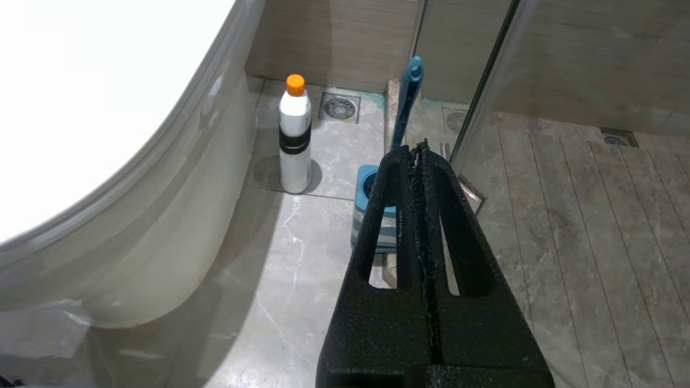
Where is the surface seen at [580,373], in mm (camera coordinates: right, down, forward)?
(398, 304, 706)

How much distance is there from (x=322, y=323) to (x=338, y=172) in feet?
1.180

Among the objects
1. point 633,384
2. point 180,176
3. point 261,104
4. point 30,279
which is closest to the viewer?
point 30,279

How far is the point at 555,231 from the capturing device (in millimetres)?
901

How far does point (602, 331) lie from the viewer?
75.5 centimetres

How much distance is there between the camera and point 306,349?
75.4cm

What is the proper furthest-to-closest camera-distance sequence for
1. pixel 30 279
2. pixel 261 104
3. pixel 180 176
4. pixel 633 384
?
pixel 261 104 > pixel 633 384 > pixel 180 176 > pixel 30 279

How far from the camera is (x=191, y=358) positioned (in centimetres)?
72.1

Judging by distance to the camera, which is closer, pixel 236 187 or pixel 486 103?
pixel 486 103

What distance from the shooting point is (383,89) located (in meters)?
1.153

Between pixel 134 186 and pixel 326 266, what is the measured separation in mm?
472

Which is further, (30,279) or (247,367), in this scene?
(247,367)

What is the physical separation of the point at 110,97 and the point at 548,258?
0.808m

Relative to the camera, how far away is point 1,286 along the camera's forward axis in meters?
0.398

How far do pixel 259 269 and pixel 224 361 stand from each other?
0.566 feet

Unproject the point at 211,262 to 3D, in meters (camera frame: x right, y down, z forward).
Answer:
(-0.248, 0.127, 0.818)

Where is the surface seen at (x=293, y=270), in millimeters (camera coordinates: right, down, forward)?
(-99, 147, 842)

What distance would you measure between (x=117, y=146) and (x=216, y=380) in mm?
448

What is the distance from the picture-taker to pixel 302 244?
877mm

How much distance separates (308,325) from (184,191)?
1.060 ft

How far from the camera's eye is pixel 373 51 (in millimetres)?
1066

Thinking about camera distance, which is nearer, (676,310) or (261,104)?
(676,310)

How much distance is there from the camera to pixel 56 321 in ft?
2.427
